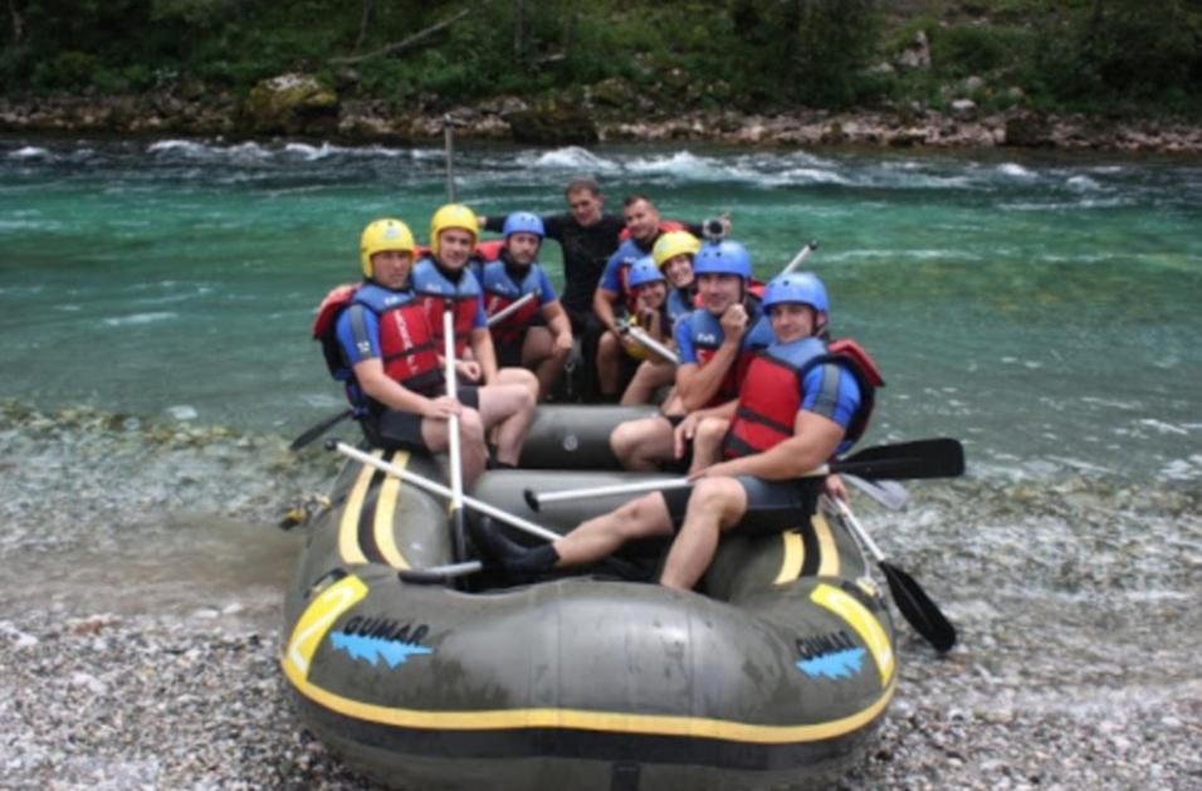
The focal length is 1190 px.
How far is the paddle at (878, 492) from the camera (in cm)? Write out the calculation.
Edge pixels: (842, 474), (901, 509)
True span ≈ 27.7 cm
Apparent span = √((901 − 842)² + (509 − 474)²) = 69 px
Distance = focal length × true span / apparent span = 1190 × 27.7 / 69 = 477.7 cm
